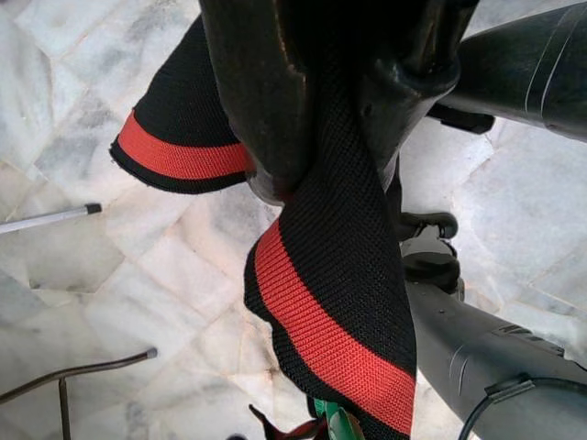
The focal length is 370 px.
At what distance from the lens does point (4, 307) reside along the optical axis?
3.444 ft

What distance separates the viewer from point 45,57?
2.753ft

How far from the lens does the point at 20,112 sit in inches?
34.87

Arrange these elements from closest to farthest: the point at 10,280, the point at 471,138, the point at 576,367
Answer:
the point at 576,367 → the point at 471,138 → the point at 10,280

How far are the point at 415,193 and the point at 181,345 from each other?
736 millimetres

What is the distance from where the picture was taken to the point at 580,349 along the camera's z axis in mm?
835

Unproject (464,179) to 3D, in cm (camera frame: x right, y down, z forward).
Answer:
(36.3, -10.1, 76.6)

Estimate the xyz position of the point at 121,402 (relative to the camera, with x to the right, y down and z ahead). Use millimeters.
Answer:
(-533, 546, 1114)

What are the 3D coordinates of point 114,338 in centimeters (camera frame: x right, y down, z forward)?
(-51.1, 32.0, 102.7)

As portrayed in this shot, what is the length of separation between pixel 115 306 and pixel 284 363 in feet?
3.461

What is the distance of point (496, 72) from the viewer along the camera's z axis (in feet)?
1.017

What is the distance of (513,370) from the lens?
262 millimetres

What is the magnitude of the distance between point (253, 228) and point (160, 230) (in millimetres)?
243

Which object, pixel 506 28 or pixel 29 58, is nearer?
pixel 506 28

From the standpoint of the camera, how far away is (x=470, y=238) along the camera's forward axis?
0.799m

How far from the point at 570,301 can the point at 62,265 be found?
4.144 ft

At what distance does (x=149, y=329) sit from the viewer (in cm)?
100.2

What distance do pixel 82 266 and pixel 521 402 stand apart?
102.9 cm

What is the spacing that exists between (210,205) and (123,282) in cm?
34.0

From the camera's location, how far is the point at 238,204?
860mm

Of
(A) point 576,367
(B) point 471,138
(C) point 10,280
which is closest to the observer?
(A) point 576,367

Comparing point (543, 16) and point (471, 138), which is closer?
point (543, 16)

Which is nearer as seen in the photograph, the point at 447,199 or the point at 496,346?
the point at 496,346
